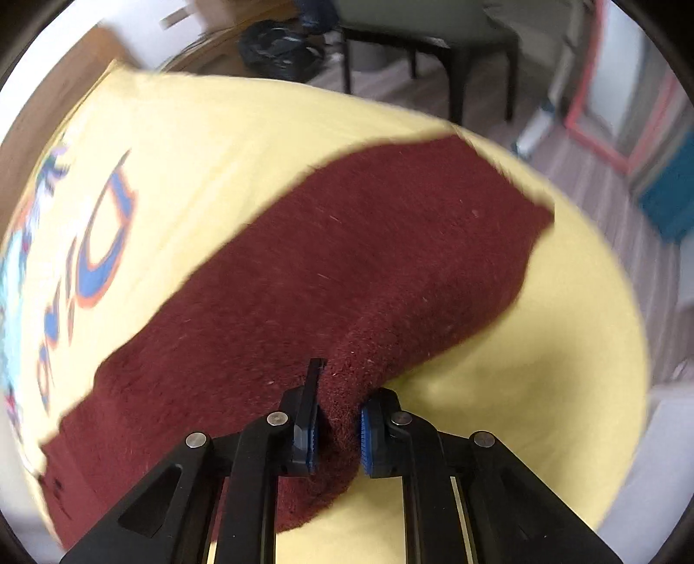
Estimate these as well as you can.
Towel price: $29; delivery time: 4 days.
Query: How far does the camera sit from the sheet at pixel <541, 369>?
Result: 10.2 cm.
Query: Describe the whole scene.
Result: A black two-fingered gripper is pinching a dark red cloth that lies on a yellow fabric-covered surface. Behind it are a dark chair, a black bundle and a striped grayish floor. A pinkish-red frame stands at the upper right.
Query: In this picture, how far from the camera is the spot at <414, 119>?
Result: 16.3 cm.
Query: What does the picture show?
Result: A black gripper holds a fold of dark red cloth over a yellow printed fabric.
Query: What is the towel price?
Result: The towel price is $29.
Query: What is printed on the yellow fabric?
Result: It has blue and orange lettering, with a colorful design near the left edge.
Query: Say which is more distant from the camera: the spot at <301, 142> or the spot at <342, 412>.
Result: The spot at <301, 142>.
